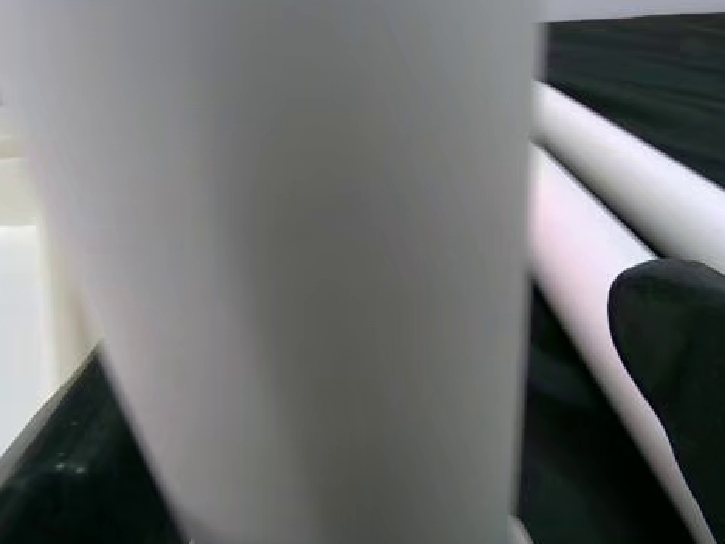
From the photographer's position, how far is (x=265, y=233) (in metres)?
0.070

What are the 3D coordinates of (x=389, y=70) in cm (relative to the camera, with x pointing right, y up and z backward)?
(0.3, 2.0, -6.2)

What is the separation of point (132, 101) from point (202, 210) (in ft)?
0.045

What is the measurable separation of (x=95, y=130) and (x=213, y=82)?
0.012 meters

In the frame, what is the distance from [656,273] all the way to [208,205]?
5.9cm

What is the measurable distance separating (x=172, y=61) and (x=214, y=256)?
0.069ft

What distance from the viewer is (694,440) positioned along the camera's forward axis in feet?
0.279

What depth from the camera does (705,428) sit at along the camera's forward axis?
8.0 centimetres

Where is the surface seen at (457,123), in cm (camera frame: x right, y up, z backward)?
(1.0, 1.5, -6.3)

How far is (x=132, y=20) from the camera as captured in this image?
0.060m

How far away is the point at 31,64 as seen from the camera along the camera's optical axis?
0.188 feet

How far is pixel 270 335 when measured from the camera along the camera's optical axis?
0.239 feet

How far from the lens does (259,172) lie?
0.068 m

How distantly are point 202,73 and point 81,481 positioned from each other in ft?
0.139

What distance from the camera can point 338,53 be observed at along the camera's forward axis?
60 mm

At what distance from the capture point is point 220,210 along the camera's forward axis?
0.070 meters

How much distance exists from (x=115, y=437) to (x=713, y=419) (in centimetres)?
7.0

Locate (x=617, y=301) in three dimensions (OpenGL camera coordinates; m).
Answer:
(0.036, -0.004, -0.087)
